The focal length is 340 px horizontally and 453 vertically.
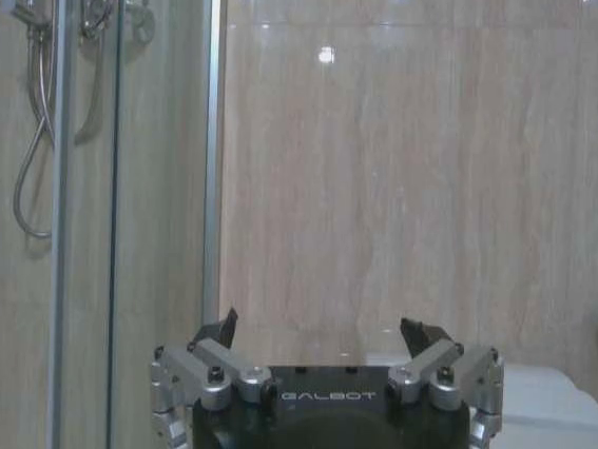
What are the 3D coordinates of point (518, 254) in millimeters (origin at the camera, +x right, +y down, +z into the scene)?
(537, 56, 817)

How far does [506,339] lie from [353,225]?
0.427 meters

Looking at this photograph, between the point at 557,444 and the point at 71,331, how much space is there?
661mm

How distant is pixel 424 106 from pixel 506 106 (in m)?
0.205

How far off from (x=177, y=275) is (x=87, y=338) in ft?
0.993

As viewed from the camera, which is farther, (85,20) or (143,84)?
(143,84)

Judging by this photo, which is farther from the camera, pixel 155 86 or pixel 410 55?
pixel 410 55

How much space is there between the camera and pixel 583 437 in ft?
1.573

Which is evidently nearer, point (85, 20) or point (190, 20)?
point (85, 20)

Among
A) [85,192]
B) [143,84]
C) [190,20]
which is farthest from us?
[190,20]

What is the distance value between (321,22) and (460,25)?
1.162ft

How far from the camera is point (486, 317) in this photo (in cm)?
81.7

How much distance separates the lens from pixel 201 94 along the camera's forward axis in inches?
32.58

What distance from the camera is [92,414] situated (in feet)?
1.474

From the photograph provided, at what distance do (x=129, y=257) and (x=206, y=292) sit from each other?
33.6 centimetres

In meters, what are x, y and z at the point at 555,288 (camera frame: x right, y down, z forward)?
(0.623, 0.117, 0.807)

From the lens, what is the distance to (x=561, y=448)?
468 millimetres

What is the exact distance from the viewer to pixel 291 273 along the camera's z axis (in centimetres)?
85.3

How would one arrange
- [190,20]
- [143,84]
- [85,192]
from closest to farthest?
[85,192] → [143,84] → [190,20]

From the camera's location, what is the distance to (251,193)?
0.875 metres

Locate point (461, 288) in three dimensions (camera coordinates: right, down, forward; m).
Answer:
(0.397, 0.118, 0.825)

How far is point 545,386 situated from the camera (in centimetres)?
58.4

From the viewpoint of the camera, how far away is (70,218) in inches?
16.50
